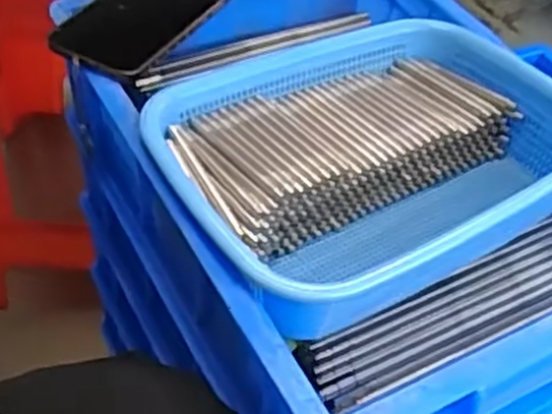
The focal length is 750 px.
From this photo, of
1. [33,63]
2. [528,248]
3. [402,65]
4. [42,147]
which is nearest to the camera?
[528,248]

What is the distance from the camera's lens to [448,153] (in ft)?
1.819

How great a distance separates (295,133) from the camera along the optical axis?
51.7 cm

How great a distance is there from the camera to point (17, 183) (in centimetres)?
132.6

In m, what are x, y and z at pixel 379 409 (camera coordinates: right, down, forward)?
(0.050, 0.098, 0.361)

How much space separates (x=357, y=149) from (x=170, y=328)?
0.234 m

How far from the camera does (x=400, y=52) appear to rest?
602mm

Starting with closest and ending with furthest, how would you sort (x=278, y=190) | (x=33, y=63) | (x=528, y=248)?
(x=278, y=190) < (x=528, y=248) < (x=33, y=63)

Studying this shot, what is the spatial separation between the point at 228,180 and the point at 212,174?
0.013 m

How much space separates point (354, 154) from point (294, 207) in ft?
0.213

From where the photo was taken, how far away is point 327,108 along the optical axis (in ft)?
1.819

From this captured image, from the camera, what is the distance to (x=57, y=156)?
4.197ft

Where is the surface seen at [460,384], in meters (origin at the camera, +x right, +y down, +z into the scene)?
(0.093, 0.090, 0.377)

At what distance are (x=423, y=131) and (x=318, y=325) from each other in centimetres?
18.7

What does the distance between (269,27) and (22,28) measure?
241 mm

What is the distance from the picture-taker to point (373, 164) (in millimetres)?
515

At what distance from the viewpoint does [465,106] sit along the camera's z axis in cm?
56.1

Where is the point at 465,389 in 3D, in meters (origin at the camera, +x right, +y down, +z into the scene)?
(0.096, 0.092, 0.376)

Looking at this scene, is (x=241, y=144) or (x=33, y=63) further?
(x=33, y=63)

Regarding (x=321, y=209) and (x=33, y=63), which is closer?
(x=321, y=209)

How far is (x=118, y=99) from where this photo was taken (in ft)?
1.629

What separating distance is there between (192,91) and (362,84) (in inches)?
5.53

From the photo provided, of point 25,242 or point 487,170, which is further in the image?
point 25,242
